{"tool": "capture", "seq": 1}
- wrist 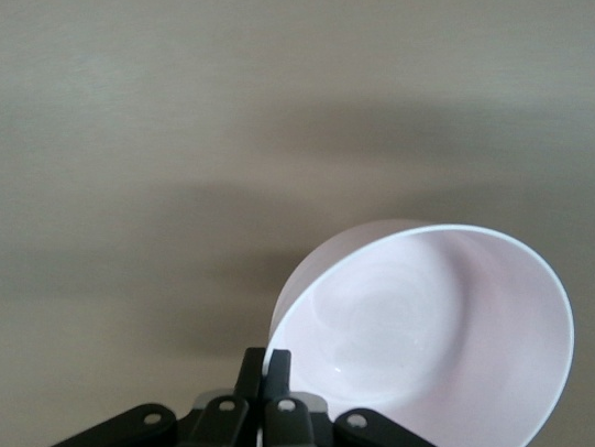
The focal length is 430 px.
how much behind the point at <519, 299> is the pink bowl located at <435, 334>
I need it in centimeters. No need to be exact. 3 cm.
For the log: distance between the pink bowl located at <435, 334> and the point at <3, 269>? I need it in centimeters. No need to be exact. 26 cm.
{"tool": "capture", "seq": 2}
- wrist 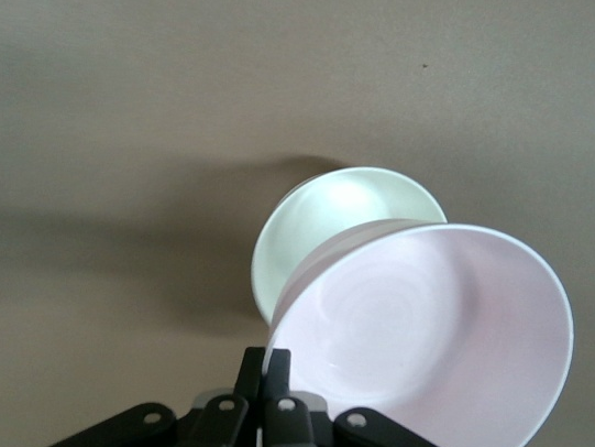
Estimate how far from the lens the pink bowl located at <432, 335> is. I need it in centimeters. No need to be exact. 19 cm.
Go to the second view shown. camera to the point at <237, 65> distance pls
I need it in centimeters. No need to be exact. 24 cm.
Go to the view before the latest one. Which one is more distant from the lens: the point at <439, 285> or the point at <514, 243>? The point at <439, 285>.
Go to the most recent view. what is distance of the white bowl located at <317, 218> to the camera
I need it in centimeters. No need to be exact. 26 cm.
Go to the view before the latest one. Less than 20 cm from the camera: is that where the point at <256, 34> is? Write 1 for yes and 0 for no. 0
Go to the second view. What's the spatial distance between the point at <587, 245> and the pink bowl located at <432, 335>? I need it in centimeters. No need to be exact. 20 cm.
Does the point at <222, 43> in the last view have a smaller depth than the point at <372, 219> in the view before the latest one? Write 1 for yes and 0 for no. 1
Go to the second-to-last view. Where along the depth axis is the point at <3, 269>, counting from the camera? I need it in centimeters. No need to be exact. 27 cm.
